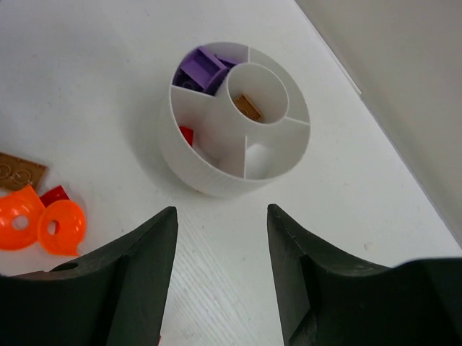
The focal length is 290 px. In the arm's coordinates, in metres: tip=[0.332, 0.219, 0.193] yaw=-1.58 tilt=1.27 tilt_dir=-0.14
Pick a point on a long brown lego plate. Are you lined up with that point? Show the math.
Long brown lego plate: pixel (18, 172)
Going straight down, the gripper lands at: (161, 248)
Error right in the picture: about -0.136 m
Error up in the picture: about 0.059 m
Picture right, in the arm's axes = (cos(yaw), sin(yaw)) = (cos(-1.58), sin(-1.58)) = (-0.009, -1.000)
Picture up, in the arm's axes = (-sin(yaw), cos(yaw)) = (1.000, -0.009)
Move = error right * picture right + error up * picture up = -0.136 * (-0.009, -1.000) + 0.059 * (1.000, -0.009) = (0.060, 0.135) m
Goal = tip + move = (0.332, 0.219) + (0.060, 0.135) = (0.392, 0.354) m
Distance to move = sqrt(0.060^2 + 0.135^2) = 0.148 m
Lined up (within 0.02 m)? 0.148 >= 0.02, so no
